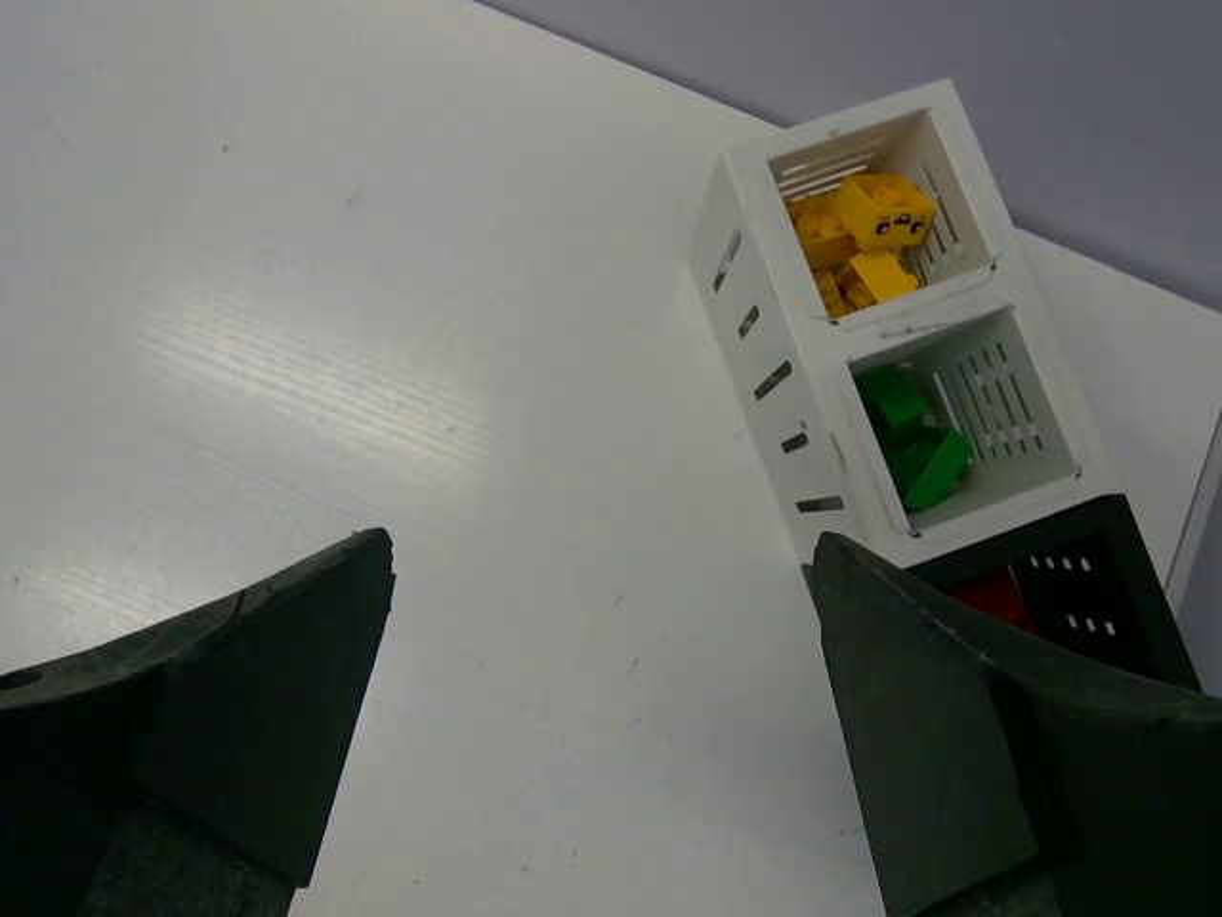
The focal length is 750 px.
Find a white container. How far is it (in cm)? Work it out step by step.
Pixel: (974, 333)
Endpoints: (804, 124), (967, 542)
Span in pixels = sqrt((967 - 804)^2 + (542 - 124)^2) = 449 px
Physical span ≈ 18.5 cm
Distance from the camera = focal length * physical span / span in pixels = 750 * 18.5 / 449 = 30.9 cm
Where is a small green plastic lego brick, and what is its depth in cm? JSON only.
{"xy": [898, 405], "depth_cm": 37.0}
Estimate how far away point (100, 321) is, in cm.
42.4
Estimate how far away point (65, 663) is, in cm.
8.4
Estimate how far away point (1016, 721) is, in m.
0.071
